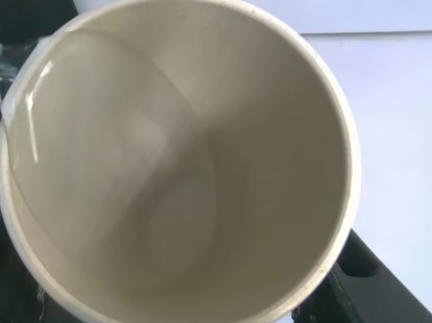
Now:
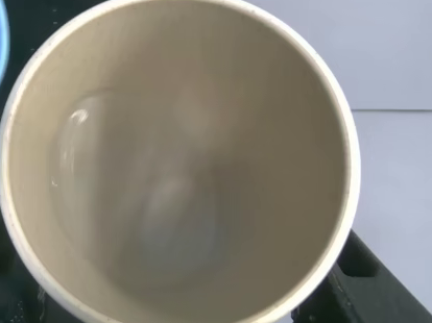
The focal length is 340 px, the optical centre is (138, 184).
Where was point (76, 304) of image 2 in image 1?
on the gripper
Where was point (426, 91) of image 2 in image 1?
out of view
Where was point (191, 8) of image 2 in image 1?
moved
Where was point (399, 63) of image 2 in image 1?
out of view
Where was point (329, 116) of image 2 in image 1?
on the gripper
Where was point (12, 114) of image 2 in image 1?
moved
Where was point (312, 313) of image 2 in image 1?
on the gripper
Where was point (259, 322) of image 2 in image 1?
on the gripper
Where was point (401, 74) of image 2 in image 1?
out of view
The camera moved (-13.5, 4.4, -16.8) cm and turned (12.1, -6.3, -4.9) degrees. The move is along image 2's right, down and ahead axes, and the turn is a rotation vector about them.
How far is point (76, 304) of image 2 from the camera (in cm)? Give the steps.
Same point in image 1: it moves with the camera, so can't triangulate
Estimated depth ≈ 6.2 cm
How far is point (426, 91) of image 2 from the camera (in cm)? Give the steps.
Same point in image 1: out of view, so can't triangulate
Estimated depth ≈ 35.8 cm
